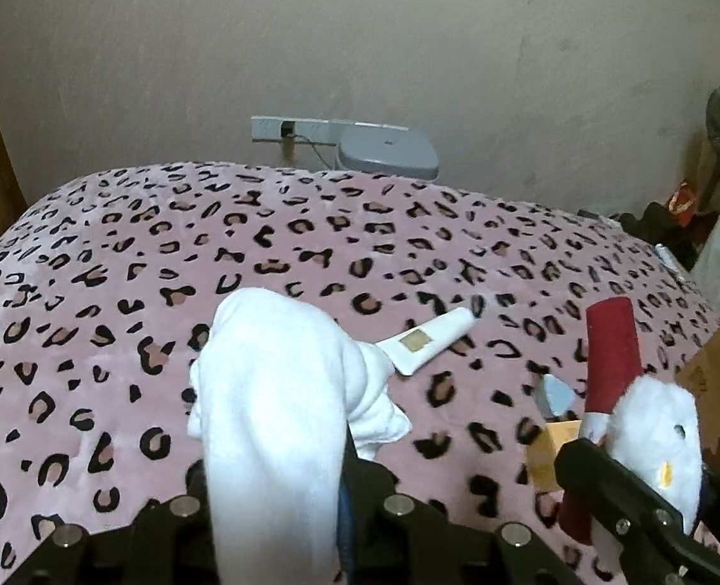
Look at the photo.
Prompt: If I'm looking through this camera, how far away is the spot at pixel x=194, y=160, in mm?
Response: 1252 millimetres

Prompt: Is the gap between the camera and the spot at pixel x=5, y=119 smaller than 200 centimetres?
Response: yes

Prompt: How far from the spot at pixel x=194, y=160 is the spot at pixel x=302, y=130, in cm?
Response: 40.9 centimetres

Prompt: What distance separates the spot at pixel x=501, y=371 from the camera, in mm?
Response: 369 millimetres

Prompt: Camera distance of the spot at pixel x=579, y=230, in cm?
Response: 64.1 centimetres

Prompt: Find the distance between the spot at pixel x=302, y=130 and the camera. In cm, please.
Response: 118.0 centimetres

